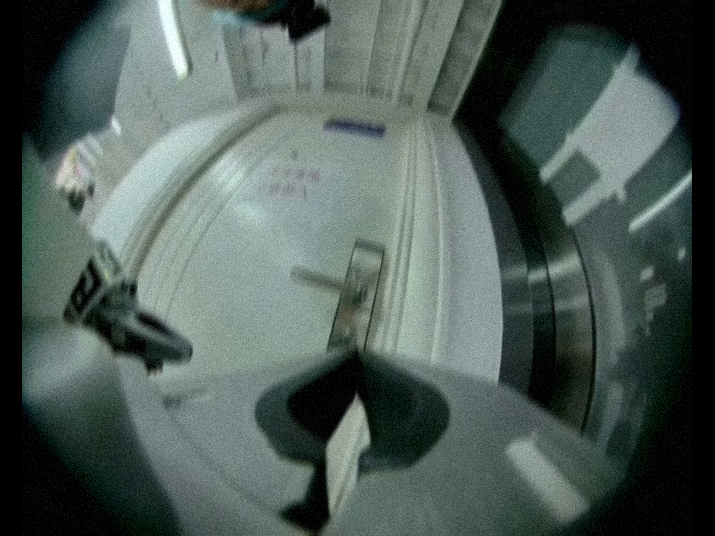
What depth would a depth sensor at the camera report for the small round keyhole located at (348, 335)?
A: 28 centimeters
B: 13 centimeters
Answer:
A
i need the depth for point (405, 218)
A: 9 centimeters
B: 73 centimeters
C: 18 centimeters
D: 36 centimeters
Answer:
D
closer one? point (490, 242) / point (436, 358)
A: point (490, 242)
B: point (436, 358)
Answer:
B
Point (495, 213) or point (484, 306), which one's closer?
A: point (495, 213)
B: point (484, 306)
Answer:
B
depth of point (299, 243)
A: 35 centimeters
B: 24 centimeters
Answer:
A
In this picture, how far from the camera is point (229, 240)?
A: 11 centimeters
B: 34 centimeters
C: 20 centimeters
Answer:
B
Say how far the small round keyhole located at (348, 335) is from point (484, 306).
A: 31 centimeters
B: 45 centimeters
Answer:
A
